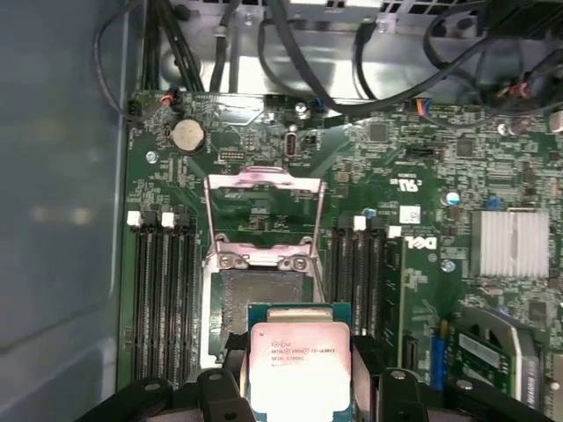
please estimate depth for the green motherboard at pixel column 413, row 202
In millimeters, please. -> 231mm
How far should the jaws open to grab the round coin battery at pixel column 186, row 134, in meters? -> 0.021m
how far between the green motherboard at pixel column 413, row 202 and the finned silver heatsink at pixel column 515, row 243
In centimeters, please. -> 6.9cm
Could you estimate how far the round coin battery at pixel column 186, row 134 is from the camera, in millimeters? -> 223mm
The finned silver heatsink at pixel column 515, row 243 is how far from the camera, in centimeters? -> 22.2cm
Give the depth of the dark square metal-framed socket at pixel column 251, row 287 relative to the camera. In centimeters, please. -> 22.3cm
